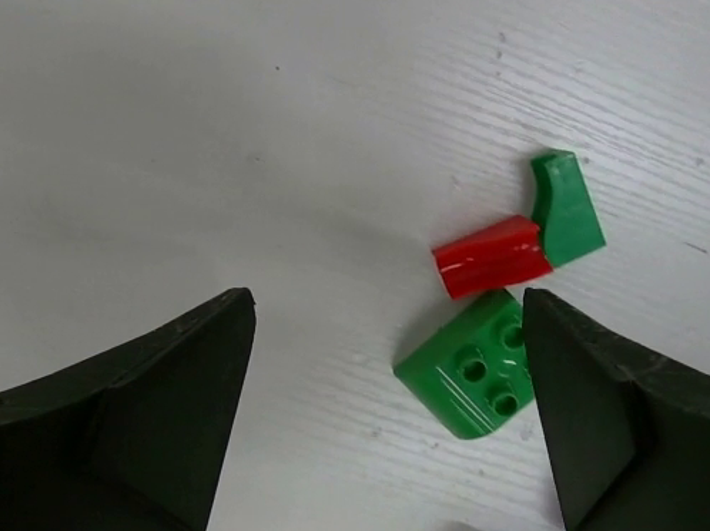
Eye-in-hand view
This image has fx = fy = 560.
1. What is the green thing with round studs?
A toy building brick
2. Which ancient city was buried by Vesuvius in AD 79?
Pompeii was buried when Vesuvius erupted in AD 79, as was nearby Herculaneum.
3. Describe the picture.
Two green toy blocks and a red one lie close together on a pale surface, with dark gripper fingers at the lower left and right.
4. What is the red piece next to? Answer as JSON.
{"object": "red piece", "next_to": ["green studded brick", "green piece without studs"]}
5. The green wedge at [568, 201]: how wide? Report lengths in centimetres. No need to be exact. Digits only.
2
6. Check the length of the green wedge at [568, 201]. Report lengths in centimetres. No need to be exact. Digits only.
3
